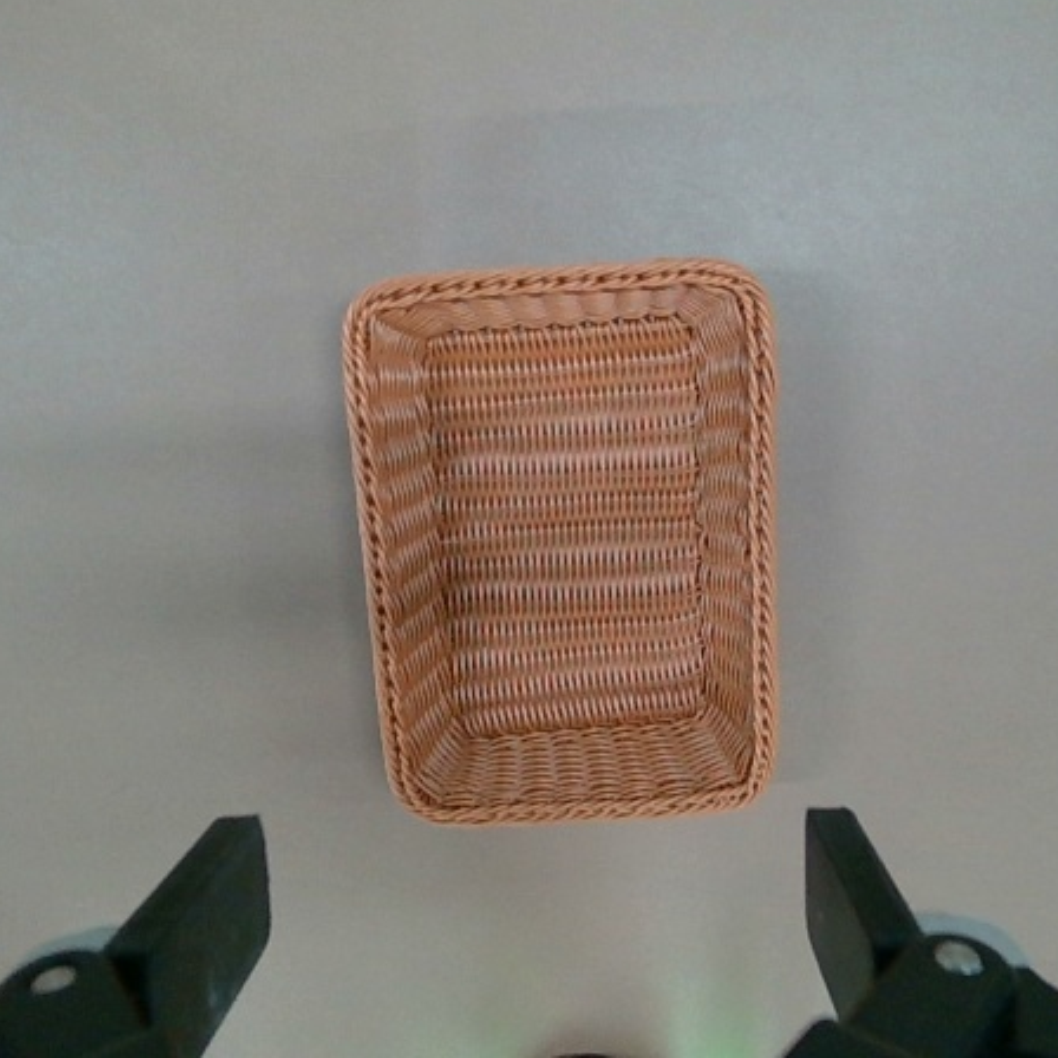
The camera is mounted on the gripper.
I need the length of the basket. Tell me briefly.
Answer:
338mm end to end.
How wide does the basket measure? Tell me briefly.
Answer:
Somewhere near 241mm.
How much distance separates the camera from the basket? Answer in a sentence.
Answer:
That's 584mm.
